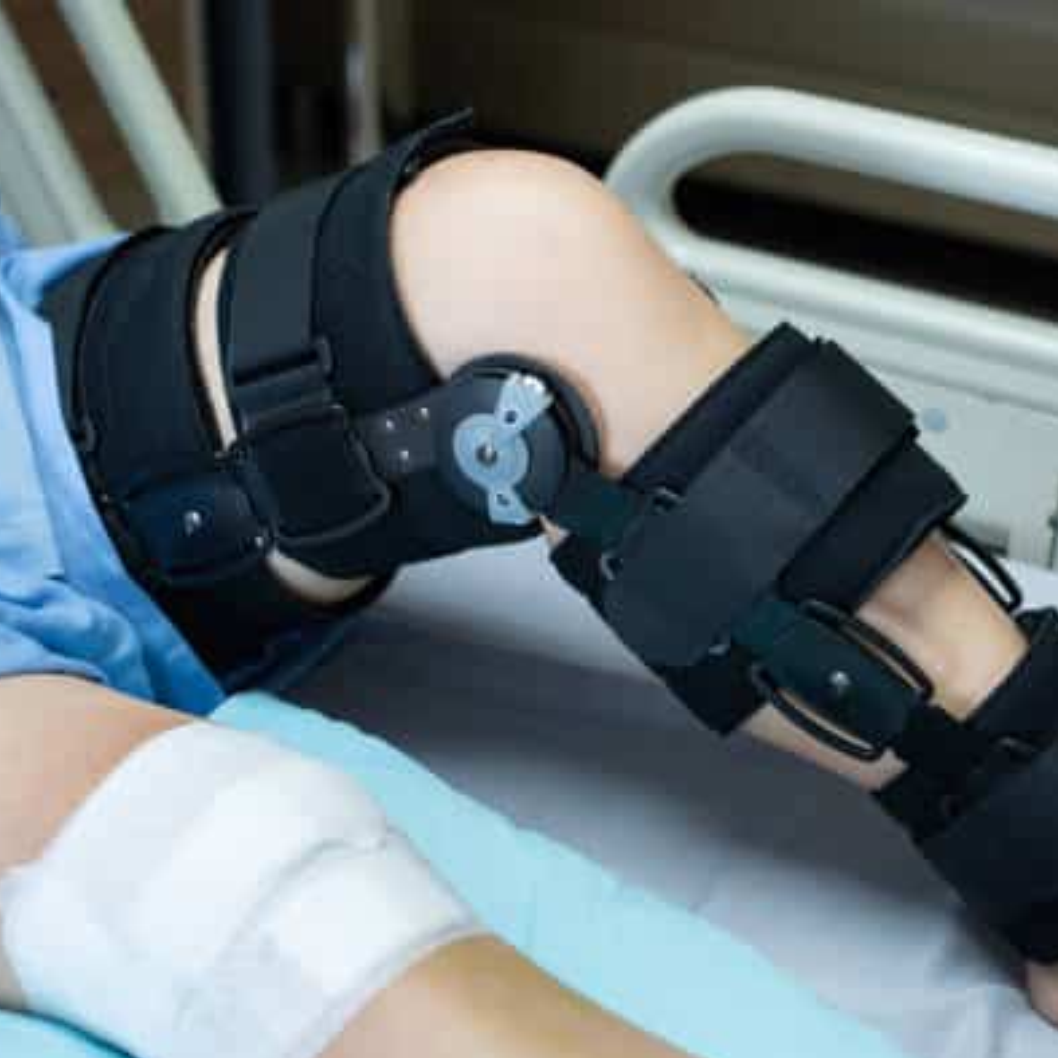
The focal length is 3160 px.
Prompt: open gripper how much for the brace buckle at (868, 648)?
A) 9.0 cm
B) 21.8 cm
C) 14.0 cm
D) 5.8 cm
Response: D) 5.8 cm

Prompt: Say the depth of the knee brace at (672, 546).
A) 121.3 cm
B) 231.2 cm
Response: A) 121.3 cm

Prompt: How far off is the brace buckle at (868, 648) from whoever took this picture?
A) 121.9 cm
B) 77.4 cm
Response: A) 121.9 cm

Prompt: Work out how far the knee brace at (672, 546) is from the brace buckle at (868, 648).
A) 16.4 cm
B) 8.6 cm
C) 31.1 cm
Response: B) 8.6 cm

